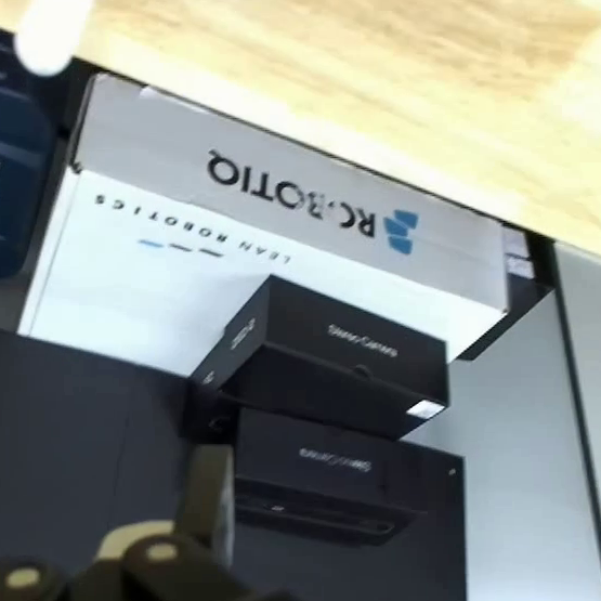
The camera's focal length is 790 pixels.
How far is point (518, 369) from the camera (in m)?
1.182
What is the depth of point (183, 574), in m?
0.112
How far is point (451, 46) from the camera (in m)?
0.362
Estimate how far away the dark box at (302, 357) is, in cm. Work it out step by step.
Actual size ≈ 21.8 cm
Edge pixels: (226, 328), (440, 410)
Apparent size = √((440 − 226)² + (410 − 328)²) = 229 px
Depth = focal length × actual size ÷ apparent size = 790 × 21.8 ÷ 229 = 75.2 cm
